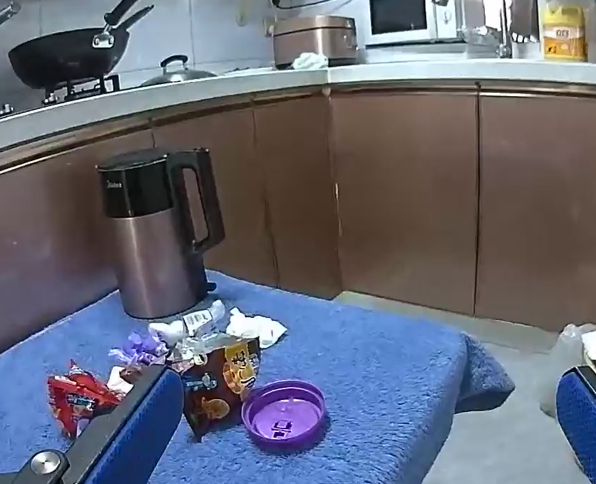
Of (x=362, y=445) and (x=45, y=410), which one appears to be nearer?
(x=362, y=445)

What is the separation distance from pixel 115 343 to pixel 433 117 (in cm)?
89.5

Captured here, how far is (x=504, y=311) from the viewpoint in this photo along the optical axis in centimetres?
111.1

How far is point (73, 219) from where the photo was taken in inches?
27.80

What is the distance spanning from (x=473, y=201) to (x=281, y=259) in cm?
52.7

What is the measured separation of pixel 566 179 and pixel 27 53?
4.184 ft

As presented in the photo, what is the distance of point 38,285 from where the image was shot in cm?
66.2

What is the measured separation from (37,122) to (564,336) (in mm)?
1097

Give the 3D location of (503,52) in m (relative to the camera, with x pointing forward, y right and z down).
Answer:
(1.236, 0.656, -0.633)

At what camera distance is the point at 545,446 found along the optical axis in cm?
78.7

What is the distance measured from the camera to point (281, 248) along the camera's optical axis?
117.1 centimetres

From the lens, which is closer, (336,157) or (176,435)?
(176,435)

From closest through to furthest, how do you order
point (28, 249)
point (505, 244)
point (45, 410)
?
point (45, 410), point (28, 249), point (505, 244)

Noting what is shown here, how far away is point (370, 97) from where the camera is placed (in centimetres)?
114.8

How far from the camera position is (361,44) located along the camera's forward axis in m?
1.662

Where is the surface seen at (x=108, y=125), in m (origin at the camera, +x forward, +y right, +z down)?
(0.730, -0.350, -0.208)

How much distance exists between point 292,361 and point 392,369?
120 millimetres

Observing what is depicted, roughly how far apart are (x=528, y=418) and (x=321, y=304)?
0.654m

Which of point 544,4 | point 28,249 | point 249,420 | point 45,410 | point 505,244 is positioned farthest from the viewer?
point 544,4

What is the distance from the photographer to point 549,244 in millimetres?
971

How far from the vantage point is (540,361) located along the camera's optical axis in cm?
106.0

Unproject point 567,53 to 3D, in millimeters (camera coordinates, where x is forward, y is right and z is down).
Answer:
(1128, 846, -622)

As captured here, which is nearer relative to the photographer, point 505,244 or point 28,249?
point 28,249
